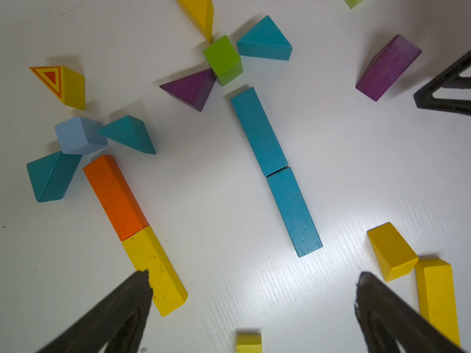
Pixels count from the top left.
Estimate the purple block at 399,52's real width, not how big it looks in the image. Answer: ~3.2 cm.
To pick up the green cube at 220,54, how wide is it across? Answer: ~3.1 cm.
